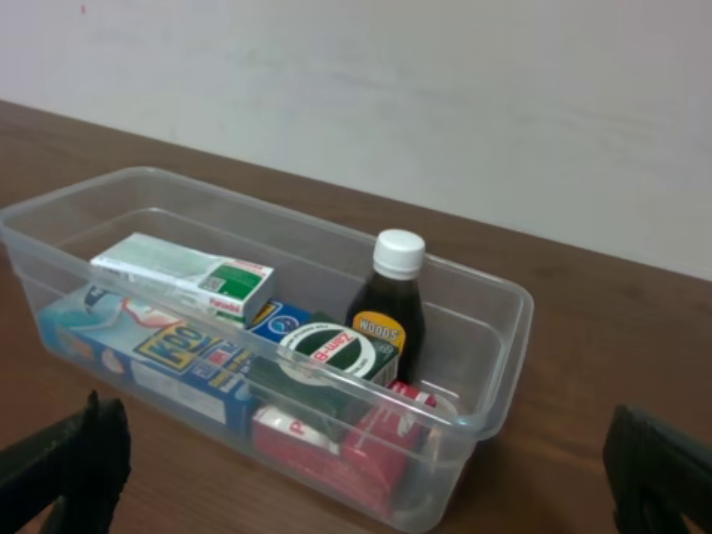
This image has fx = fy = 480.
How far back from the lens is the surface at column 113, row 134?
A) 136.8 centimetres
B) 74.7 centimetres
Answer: B)
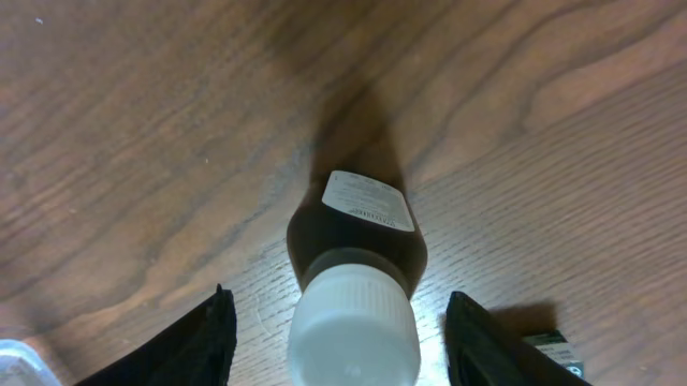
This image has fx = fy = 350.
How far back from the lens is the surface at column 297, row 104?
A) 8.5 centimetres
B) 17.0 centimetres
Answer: B)
